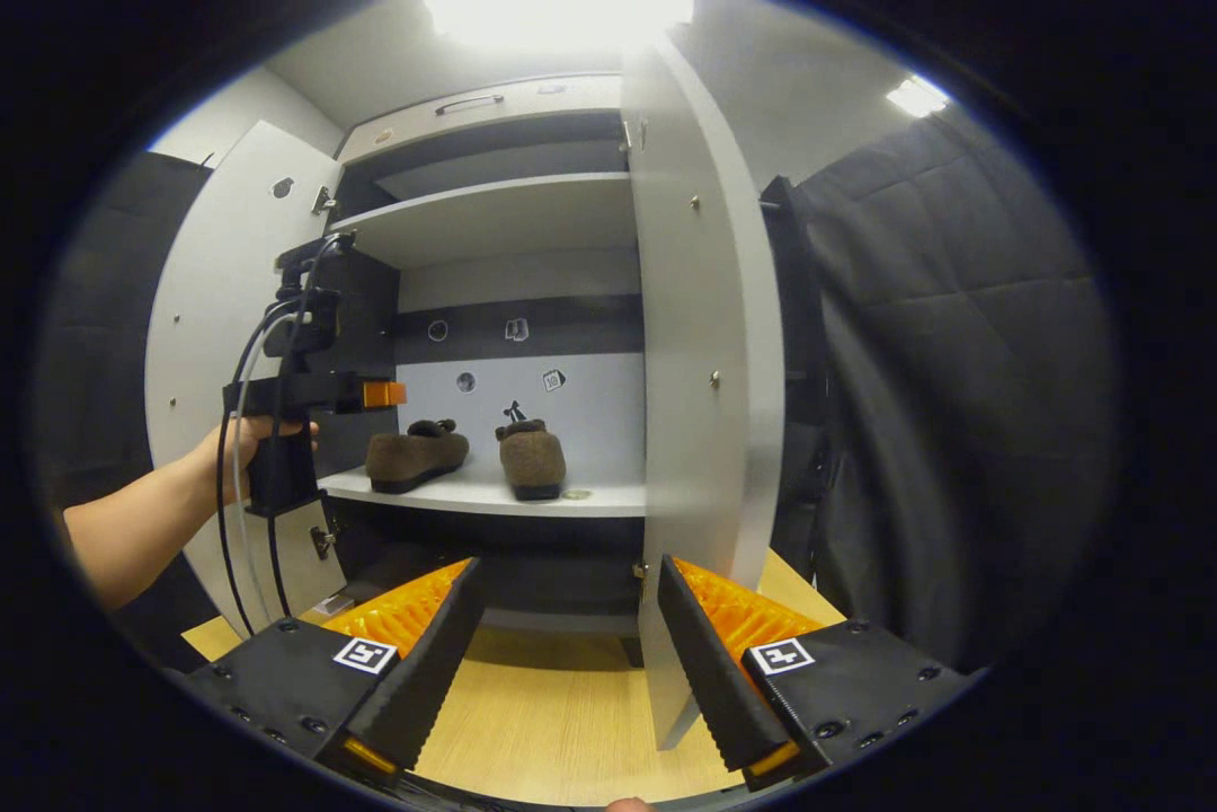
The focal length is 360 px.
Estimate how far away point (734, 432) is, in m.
0.129
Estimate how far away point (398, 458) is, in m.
0.415
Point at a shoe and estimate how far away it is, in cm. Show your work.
Location: (530, 449)
Edge pixels: (502, 466), (562, 454)
Size in pixels = √((562 − 502)² + (466 − 454)²) = 61 px
Actual size ≈ 7.2 cm
Depth = focal length × actual size ÷ size in pixels = 360 × 7.2 ÷ 61 = 42.5 cm
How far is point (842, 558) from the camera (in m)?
0.744
